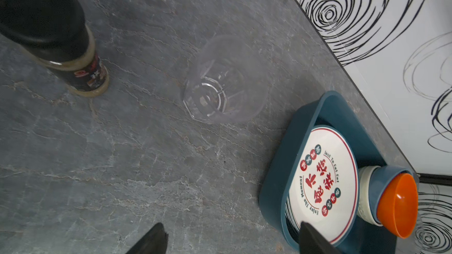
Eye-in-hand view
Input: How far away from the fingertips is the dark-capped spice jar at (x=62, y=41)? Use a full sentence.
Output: The separation between the fingertips and the dark-capped spice jar at (x=62, y=41) measures 14.3 centimetres.
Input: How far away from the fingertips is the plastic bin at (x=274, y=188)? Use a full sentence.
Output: The separation between the fingertips and the plastic bin at (x=274, y=188) measures 16.3 centimetres.
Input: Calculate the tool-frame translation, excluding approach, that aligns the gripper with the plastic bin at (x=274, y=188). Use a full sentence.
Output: To center the plastic bin at (x=274, y=188) on the tool axis, the gripper moves 5.9 centimetres right and 8.9 centimetres down.
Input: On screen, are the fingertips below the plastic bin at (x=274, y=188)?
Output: Yes.
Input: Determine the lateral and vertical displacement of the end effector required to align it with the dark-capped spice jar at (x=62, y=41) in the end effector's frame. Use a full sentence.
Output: The in-plane displacement from the gripper axis to the dark-capped spice jar at (x=62, y=41) amounts to 10.0 centimetres left and 8.6 centimetres up.
